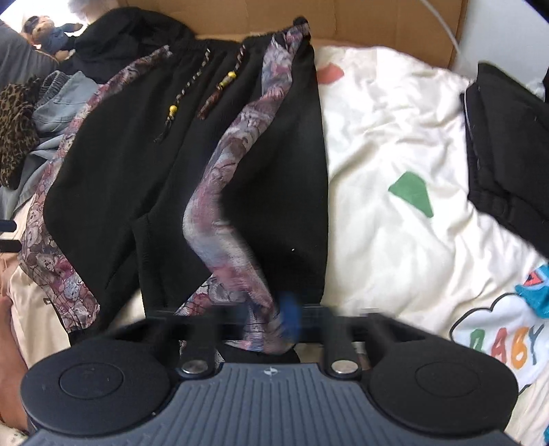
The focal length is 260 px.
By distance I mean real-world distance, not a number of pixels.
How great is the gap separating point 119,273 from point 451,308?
0.319 metres

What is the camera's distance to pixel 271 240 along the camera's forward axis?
0.699 ft

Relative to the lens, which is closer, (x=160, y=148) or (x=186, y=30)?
(x=160, y=148)

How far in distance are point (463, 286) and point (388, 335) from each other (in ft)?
0.591

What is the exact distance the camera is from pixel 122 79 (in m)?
0.351

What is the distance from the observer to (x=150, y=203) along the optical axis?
0.250 m

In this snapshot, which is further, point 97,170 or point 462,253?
point 97,170

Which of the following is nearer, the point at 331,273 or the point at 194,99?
the point at 331,273

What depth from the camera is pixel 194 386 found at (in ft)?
0.165

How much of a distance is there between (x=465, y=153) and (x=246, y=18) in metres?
0.522

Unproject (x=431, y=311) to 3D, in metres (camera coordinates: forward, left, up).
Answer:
(0.180, -0.135, -0.067)

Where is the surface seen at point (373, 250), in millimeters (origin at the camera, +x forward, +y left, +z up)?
(215, -89, -16)

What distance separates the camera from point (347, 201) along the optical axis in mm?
236

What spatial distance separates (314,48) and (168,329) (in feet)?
1.481

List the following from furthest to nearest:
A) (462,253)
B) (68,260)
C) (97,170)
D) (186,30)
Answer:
1. (186,30)
2. (97,170)
3. (68,260)
4. (462,253)

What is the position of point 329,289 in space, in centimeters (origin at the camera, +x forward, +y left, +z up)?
(20.9, -4.8, -4.7)

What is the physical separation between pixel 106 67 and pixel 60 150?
10.76 inches

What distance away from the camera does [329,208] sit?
236mm

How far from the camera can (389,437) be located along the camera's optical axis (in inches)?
1.37

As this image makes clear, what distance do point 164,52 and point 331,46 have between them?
0.322m

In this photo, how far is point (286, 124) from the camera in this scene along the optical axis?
10.30 inches

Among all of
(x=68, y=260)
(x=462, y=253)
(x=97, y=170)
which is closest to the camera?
(x=462, y=253)

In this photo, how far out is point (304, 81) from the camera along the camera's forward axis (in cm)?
28.3
